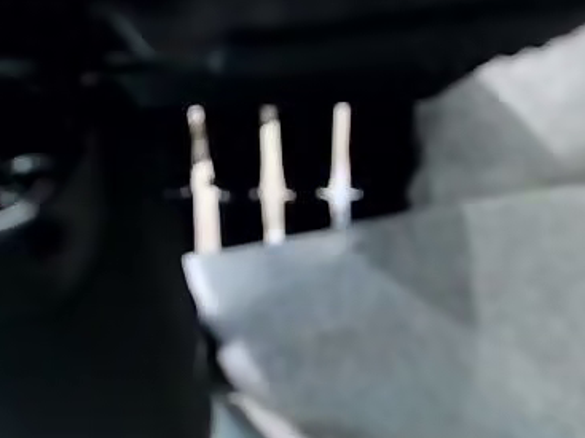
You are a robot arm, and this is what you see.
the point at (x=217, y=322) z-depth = 10.6 centimetres
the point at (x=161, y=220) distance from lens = 7.4 centimetres
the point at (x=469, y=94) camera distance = 9.7 centimetres
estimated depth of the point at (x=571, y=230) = 9.5 centimetres
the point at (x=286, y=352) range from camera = 10.6 centimetres
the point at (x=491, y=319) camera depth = 9.9 centimetres
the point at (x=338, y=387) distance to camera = 10.5 centimetres
